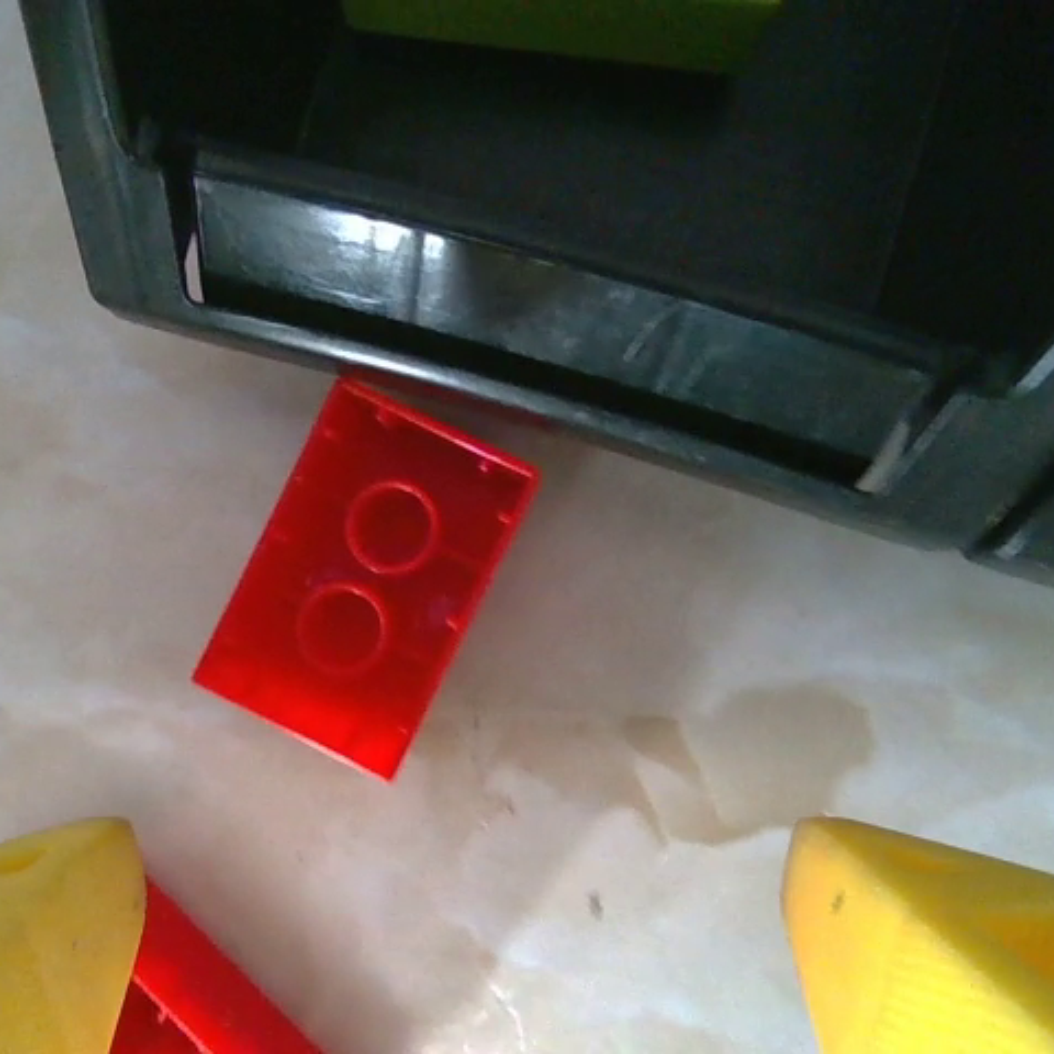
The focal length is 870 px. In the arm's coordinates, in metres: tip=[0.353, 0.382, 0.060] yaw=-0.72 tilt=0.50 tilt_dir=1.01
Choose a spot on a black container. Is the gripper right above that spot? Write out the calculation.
Black container: pixel (846, 279)
Where the gripper would land: (488, 766)
Gap right in the picture ≈ 0.057 m
Gap up in the picture ≈ 0.078 m
Picture right, in the arm's axes = (cos(yaw), sin(yaw)) = (cos(-0.72), sin(-0.72)) = (0.752, -0.659)
Picture up, in the arm's axes = (-sin(yaw), cos(yaw)) = (0.659, 0.752)
Move = gap right × picture right + gap up × picture up = 0.057 × (0.752, -0.659) + 0.078 × (0.659, 0.752) = (0.094, 0.021) m
Goal = tip + move = (0.353, 0.382) + (0.094, 0.021) = (0.447, 0.403) m
Length of the move = √(0.094² + 0.021²) = 0.096 m
Lined up (within 0.02 m)? 0.096 ≥ 0.02, so no
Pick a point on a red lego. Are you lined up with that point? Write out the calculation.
Red lego: pixel (398, 514)
Where the gripper would land: (488, 766)
Gap right in the picture ≈ -0.012 m
Gap up in the picture ≈ 0.040 m
Picture right, in the arm's axes = (cos(yaw), sin(yaw)) = (cos(-0.72), sin(-0.72)) = (0.752, -0.659)
Picture up, in the arm's axes = (-sin(yaw), cos(yaw)) = (0.659, 0.752)
Move = gap right × picture right + gap up × picture up = -0.012 × (0.752, -0.659) + 0.040 × (0.659, 0.752) = (0.017, 0.038) m
Goal = tip + move = (0.353, 0.382) + (0.017, 0.038) = (0.370, 0.420) m
Length of the move = √(0.017² + 0.038²) = 0.042 m
Lined up (within 0.02 m)? 0.042 ≥ 0.02, so no
